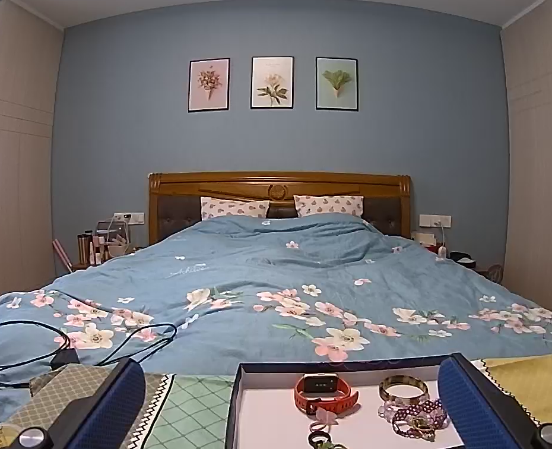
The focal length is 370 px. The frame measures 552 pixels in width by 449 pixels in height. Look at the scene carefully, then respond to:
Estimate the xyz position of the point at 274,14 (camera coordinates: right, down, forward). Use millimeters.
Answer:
(-25, -1563, 2399)

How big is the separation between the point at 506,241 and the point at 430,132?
3.422ft

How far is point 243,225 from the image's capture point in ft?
6.979

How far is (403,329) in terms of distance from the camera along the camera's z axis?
2.711 feet

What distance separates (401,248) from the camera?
1894 millimetres

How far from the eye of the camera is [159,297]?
107.6 cm

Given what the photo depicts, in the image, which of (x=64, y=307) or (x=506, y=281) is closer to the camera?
(x=64, y=307)

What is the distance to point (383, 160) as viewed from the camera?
8.045 feet

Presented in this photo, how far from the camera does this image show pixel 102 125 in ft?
8.288

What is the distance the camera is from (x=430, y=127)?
241.4 centimetres

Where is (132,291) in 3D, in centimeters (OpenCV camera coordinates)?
(-48.3, 21.8, 114.8)

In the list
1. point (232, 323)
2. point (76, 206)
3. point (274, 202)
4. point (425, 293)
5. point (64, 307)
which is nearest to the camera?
point (232, 323)

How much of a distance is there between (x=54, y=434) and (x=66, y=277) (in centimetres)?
134.3

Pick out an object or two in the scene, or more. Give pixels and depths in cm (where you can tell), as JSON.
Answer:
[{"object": "gold bangle", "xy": [403, 388]}, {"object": "blue floral duvet", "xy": [263, 307], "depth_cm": 82.8}, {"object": "orange-red watch", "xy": [326, 391]}, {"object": "purple bead bracelet", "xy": [418, 417]}]

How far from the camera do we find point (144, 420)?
1.093 ft

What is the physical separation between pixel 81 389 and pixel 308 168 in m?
2.231

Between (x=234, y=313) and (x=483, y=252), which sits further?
(x=483, y=252)

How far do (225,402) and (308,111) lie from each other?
2.307 metres
